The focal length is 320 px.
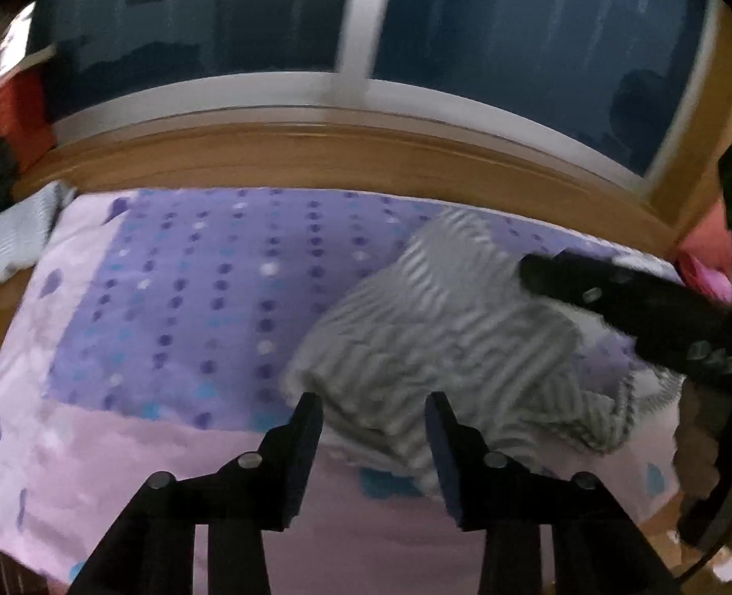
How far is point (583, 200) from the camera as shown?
1.250 feet

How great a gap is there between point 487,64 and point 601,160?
29.8 cm

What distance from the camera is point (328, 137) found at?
1.024ft

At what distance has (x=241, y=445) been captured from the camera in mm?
167

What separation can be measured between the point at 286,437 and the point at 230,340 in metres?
0.147

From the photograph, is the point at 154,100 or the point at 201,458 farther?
the point at 154,100

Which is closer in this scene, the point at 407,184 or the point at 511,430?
the point at 511,430

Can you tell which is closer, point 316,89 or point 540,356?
point 540,356

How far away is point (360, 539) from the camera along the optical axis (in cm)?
14.0

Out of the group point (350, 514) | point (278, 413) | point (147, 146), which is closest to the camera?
point (350, 514)

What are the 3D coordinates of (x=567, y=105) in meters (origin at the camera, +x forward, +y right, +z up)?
(0.357, 0.318, 0.319)

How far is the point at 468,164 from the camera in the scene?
0.345 m

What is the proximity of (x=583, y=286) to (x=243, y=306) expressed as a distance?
23.3 centimetres

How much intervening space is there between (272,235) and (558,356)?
26.2 cm

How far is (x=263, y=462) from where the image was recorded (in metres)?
0.075

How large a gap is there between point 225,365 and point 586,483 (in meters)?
0.214

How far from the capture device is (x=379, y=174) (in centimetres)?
34.5

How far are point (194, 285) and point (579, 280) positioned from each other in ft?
0.914

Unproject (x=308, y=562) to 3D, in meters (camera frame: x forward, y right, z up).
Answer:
(0.127, -0.034, -0.147)

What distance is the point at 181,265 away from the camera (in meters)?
0.253

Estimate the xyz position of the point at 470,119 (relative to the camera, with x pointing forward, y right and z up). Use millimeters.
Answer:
(388, 149, 264)

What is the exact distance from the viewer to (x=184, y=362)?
0.644 feet

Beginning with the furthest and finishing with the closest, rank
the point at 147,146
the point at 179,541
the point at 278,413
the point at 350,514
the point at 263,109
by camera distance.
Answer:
1. the point at 263,109
2. the point at 147,146
3. the point at 278,413
4. the point at 350,514
5. the point at 179,541
